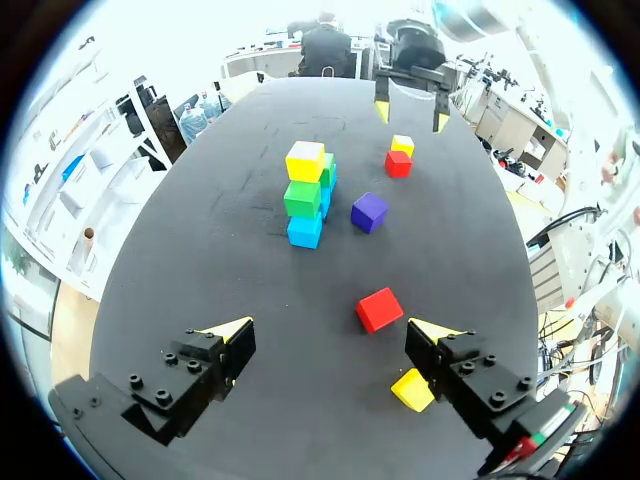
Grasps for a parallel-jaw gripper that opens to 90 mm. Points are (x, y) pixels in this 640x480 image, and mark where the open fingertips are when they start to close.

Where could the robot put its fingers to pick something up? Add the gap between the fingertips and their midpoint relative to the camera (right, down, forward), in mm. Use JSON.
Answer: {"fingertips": [[352, 325], [399, 301]], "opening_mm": 54, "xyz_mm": [46, 67, 193]}

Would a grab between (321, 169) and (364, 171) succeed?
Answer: No

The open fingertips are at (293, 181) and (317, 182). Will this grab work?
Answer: No

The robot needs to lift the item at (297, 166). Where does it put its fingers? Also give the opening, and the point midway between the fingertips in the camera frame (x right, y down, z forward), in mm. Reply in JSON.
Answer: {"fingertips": [[283, 181], [328, 182]], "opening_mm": 47, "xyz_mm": [-25, -64, 208]}

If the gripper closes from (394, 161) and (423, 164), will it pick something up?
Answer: No

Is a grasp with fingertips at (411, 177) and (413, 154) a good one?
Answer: No

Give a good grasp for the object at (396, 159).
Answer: [[375, 157], [420, 178]]

